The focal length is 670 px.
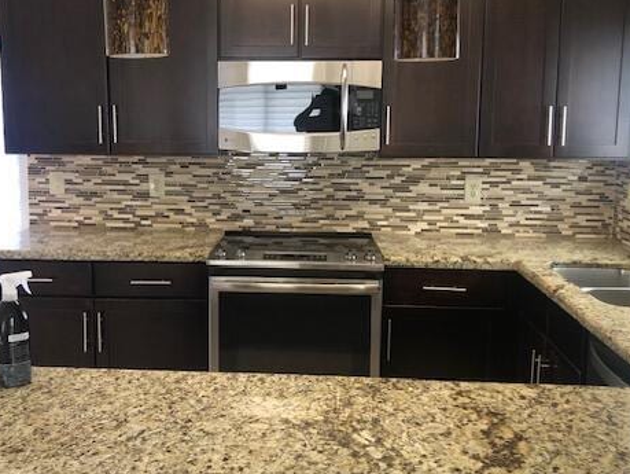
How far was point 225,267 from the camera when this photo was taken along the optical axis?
9.43ft

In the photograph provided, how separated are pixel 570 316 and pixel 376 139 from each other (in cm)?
115

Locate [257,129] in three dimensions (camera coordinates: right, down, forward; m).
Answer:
(-0.26, -0.48, 3.00)

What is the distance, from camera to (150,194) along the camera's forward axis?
3398 mm

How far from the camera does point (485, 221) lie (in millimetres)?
3427

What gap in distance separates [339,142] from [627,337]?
151 cm

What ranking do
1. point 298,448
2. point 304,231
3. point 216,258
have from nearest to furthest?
point 298,448, point 216,258, point 304,231

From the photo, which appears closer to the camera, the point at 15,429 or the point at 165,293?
the point at 15,429

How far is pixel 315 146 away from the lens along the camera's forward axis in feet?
9.81

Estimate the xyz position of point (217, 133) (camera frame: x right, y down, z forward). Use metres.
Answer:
(-0.45, -0.47, 3.06)

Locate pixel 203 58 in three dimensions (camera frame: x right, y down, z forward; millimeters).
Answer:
(-505, -811, 3010)

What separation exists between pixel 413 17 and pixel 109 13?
1.55 ft

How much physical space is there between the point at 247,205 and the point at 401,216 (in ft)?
2.56

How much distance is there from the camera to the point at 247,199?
341cm

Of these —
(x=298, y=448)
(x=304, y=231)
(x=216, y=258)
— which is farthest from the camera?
(x=304, y=231)

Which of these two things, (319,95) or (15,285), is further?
(319,95)

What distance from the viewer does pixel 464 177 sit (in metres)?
3.39

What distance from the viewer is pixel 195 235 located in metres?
3.32

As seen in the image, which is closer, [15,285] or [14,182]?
[15,285]

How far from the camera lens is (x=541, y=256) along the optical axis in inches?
117

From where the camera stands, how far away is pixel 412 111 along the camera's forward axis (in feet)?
10.0

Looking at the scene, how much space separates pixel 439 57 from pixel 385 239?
224 cm

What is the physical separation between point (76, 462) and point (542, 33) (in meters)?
2.69
